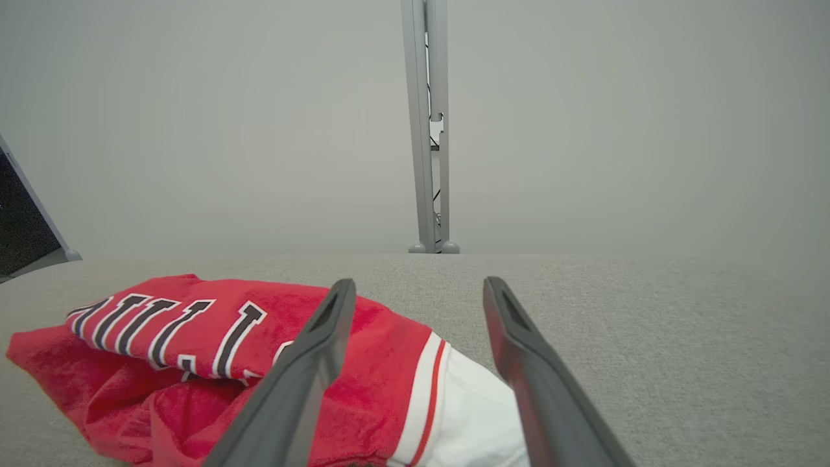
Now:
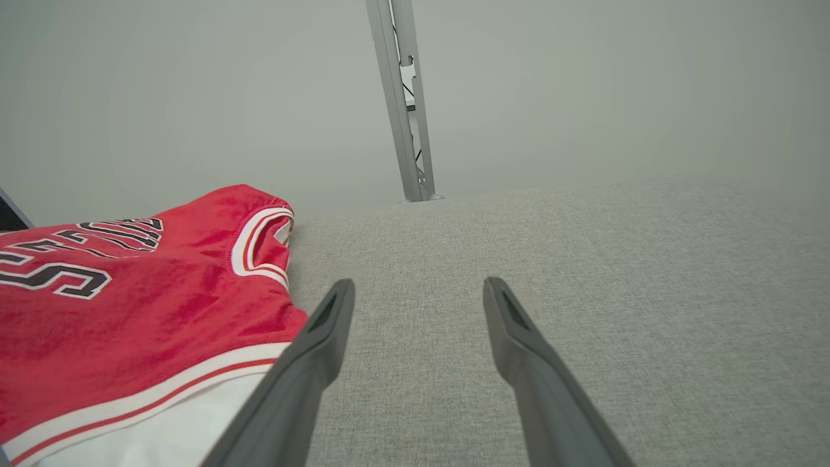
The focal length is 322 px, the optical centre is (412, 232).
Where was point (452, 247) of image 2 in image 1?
[467, 312]
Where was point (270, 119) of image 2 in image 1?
[300, 154]
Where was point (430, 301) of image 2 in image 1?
hidden
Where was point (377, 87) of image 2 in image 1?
[405, 136]
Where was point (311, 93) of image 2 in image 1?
[342, 134]
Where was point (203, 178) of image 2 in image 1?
[228, 200]
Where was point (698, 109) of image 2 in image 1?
[714, 189]
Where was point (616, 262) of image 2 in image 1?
[629, 350]
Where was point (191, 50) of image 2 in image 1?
[236, 83]
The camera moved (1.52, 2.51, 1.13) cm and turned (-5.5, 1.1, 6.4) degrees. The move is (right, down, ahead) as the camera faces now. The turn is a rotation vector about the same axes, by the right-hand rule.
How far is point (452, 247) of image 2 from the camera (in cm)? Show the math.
Same point in image 1: (467, 312)
Lens distortion: small
With the camera's turn undone = (467, 312) rotated by (5.5, -1.1, -6.4) degrees = (466, 274)
Parallax in y = 274 - 247 = 27 px
Pixels from centre = 274 - 232 = 42 px
Depth = (focal length * move down - pixels from centre * move ahead) / parallax = (322 * 2.51 - 42 * 1.13) / 27 = (808.22 - 47.46) / 27 = 760.76 / 27 = 28.2 cm
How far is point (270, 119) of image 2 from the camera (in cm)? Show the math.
Same point in image 1: (300, 154)
Lens distortion: small
With the camera's turn undone = (300, 154) rotated by (5.5, -1.1, -6.4) degrees = (280, 134)
Parallax in y = 134 - 119 = 15 px
Pixels from centre = 134 - 232 = -98 px
Depth = (focal length * move down - pixels from centre * move ahead) / parallax = (322 * 2.51 - (-98) * 1.13) / 15 = (808.22 - (-110.74)) / 15 = 918.96 / 15 = 61.3 cm
